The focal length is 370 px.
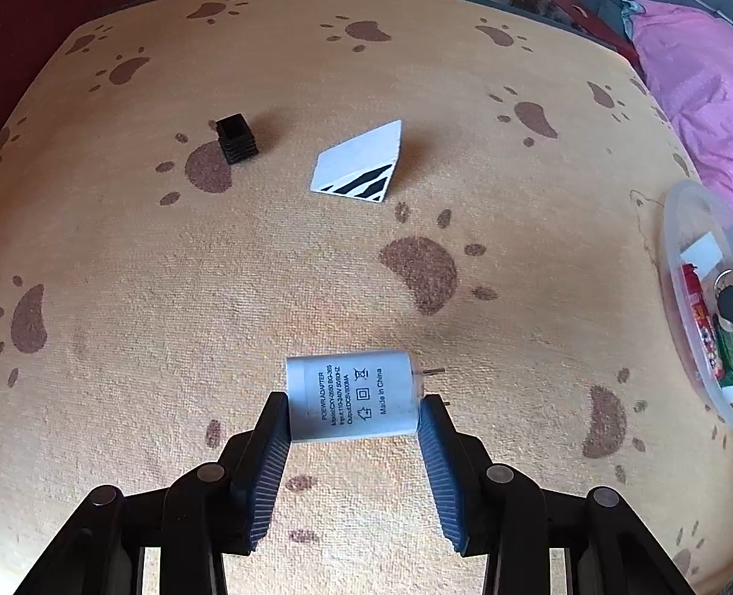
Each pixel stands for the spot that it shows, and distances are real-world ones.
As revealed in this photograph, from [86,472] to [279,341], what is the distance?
13.2 cm

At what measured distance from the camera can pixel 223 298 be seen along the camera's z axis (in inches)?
7.09

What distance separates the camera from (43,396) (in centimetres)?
14.6

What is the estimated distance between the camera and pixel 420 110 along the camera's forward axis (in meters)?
0.242

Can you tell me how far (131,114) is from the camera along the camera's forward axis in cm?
21.7

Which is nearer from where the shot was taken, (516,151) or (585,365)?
(585,365)

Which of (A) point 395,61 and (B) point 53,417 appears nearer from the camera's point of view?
(B) point 53,417

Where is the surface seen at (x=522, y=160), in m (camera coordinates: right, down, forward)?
(0.113, -0.099, 0.239)

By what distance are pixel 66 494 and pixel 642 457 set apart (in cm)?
34.8

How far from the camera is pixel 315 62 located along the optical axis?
9.85 inches

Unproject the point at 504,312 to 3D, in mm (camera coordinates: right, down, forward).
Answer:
(77, 8, 197)

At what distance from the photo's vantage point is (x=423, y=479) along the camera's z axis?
162 mm

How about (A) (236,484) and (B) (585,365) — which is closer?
(A) (236,484)

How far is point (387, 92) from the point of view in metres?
0.245

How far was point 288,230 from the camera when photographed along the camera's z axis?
0.197 meters

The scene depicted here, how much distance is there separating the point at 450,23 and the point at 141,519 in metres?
0.435

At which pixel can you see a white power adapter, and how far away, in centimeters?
[349, 401], 11.7 centimeters

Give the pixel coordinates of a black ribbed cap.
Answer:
(236, 138)

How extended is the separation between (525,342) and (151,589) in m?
0.245
